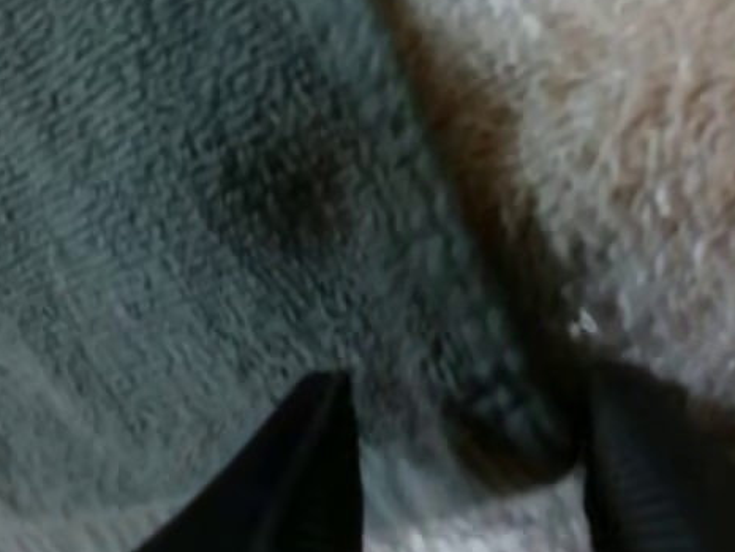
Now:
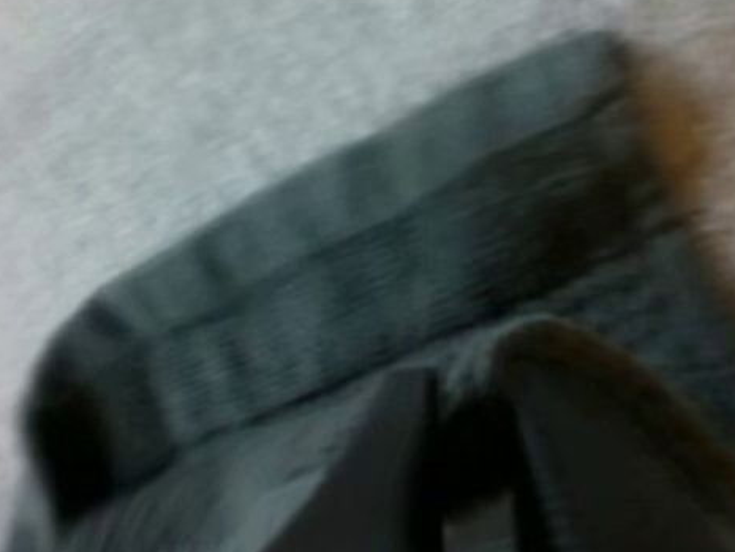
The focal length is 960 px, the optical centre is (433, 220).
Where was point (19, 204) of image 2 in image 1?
out of view
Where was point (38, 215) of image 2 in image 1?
out of view
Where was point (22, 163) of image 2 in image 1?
out of view
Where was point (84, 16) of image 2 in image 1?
out of view
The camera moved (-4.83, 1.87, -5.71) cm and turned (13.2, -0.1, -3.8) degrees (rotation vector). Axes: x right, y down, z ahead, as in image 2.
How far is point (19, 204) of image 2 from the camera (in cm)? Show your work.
Same point in image 1: out of view, so can't triangulate
Estimated depth ≈ 26.3 cm
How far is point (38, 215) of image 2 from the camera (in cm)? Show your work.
Same point in image 1: out of view, so can't triangulate
Estimated depth ≈ 26.0 cm
